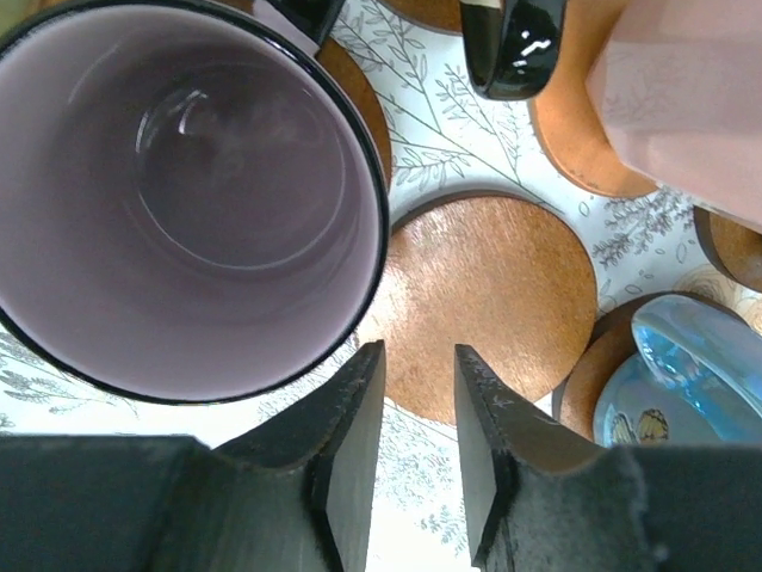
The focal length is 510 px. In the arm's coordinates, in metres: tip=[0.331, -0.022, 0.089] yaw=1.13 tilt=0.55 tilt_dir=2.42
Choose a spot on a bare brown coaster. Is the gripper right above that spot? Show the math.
Bare brown coaster: at (736, 248)
Where the gripper would land: (391, 280)
Offset right in the picture ~ 0.159 m
Offset up in the picture ~ 0.008 m
Picture right, in the arm's axes = (cos(yaw), sin(yaw)) = (cos(1.13), sin(1.13)) = (0.427, 0.904)
Picture up, in the arm's axes = (-sin(yaw), cos(yaw)) = (-0.904, 0.427)
Move = offset right * picture right + offset up * picture up = 0.159 * (0.427, 0.904) + 0.008 * (-0.904, 0.427) = (0.061, 0.147) m
New position = tip + move = (0.331, -0.022) + (0.061, 0.147) = (0.392, 0.125) m
Distance to move = sqrt(0.061**2 + 0.147**2) = 0.159 m
Lined up (within 0.02 m)? 0.159 >= 0.02, so no
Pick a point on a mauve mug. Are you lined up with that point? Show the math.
Mauve mug: at (163, 195)
Where the gripper would land: (391, 280)
Offset right in the picture ~ -0.079 m
Offset up in the picture ~ 0.040 m
Picture right, in the arm's axes = (cos(yaw), sin(yaw)) = (cos(1.13), sin(1.13)) = (0.427, 0.904)
Picture up, in the arm's axes = (-sin(yaw), cos(yaw)) = (-0.904, 0.427)
Move = offset right * picture right + offset up * picture up = -0.079 * (0.427, 0.904) + 0.040 * (-0.904, 0.427) = (-0.070, -0.054) m
New position = tip + move = (0.331, -0.022) + (-0.070, -0.054) = (0.261, -0.076) m
Distance to move = sqrt((-0.070)**2 + (-0.054)**2) = 0.088 m
Lined up (within 0.02 m)? 0.088 >= 0.02, so no
